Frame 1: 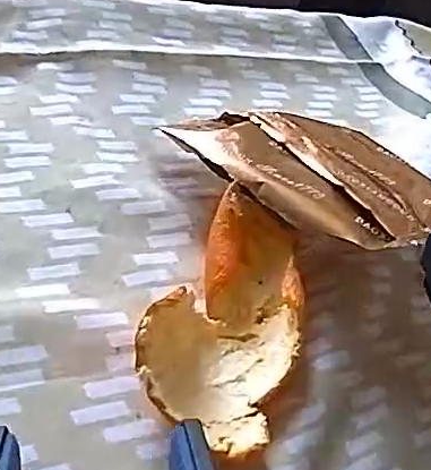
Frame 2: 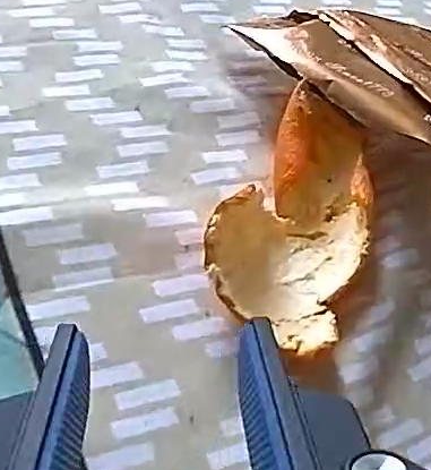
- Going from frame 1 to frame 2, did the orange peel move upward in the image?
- Yes
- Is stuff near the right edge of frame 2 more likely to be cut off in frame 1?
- No
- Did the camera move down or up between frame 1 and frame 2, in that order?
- Down
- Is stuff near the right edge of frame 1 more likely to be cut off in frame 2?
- Yes
